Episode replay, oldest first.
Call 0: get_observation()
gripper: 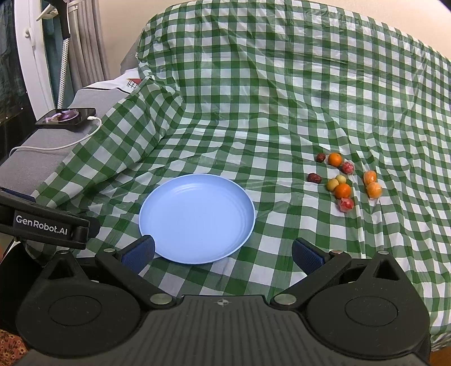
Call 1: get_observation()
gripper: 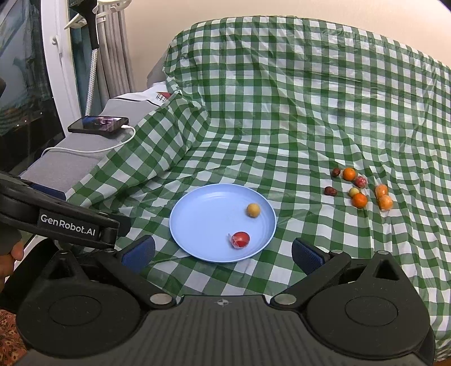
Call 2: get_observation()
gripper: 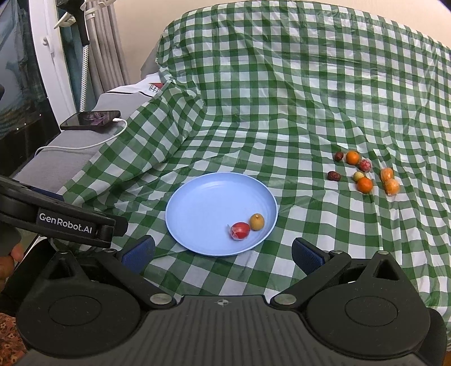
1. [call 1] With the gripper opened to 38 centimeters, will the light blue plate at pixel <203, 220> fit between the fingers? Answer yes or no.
yes
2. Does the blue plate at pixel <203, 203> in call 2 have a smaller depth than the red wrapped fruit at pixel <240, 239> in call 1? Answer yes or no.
no
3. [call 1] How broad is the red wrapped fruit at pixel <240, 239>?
3 centimeters
